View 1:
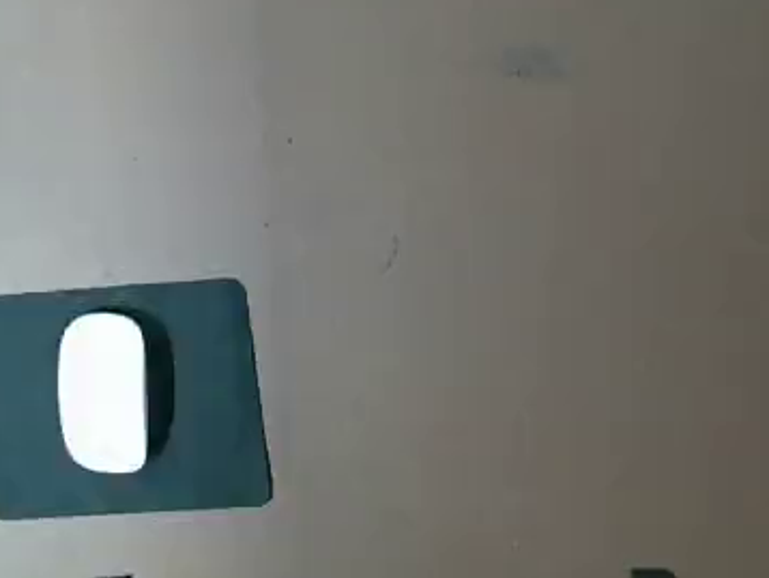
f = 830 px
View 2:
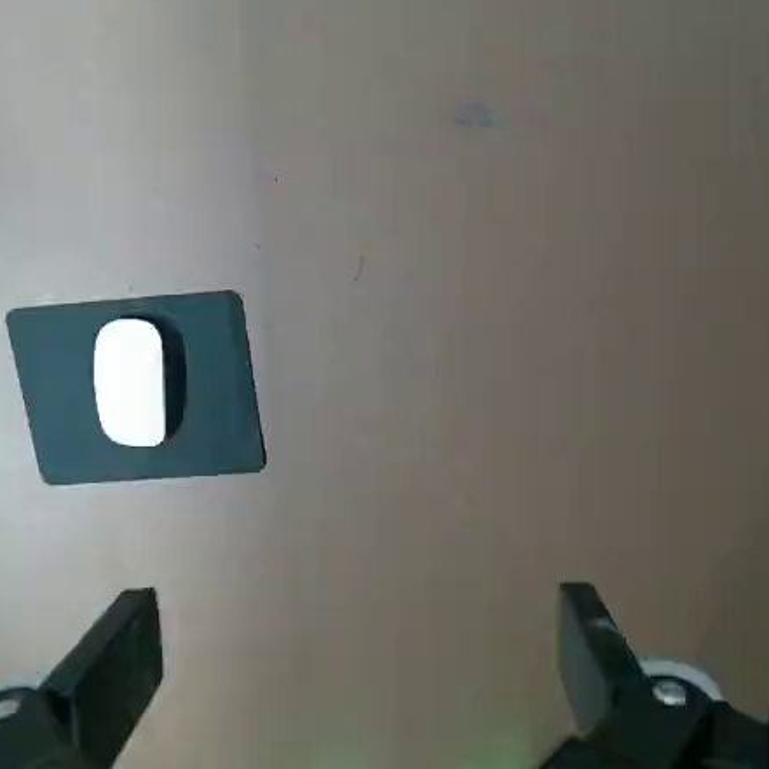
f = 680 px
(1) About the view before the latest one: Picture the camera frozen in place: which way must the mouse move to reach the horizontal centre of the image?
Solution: right
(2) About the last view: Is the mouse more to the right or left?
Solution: left
